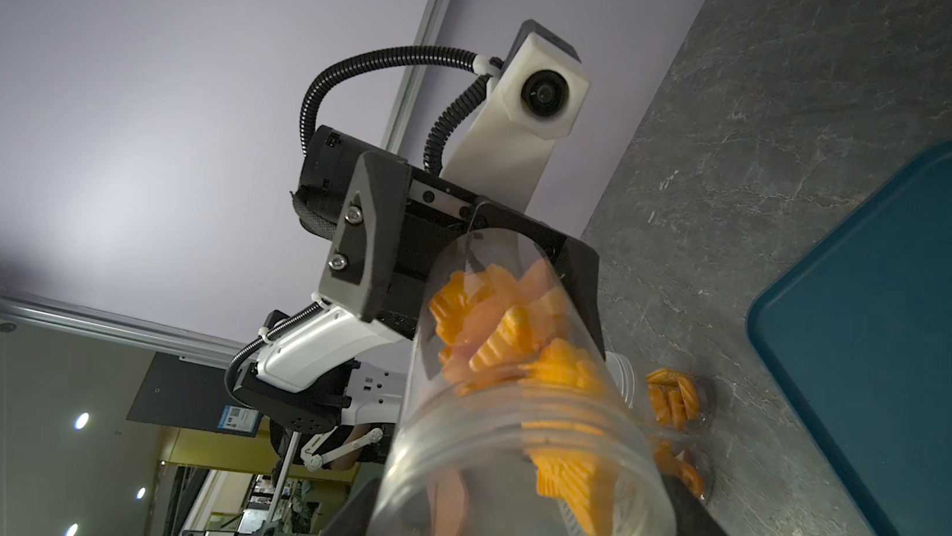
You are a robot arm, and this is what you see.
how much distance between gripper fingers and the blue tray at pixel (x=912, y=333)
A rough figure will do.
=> About 349mm.
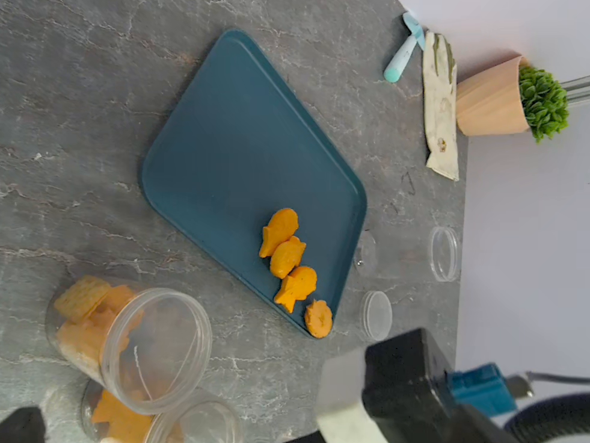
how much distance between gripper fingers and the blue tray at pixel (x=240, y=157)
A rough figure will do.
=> About 351mm.
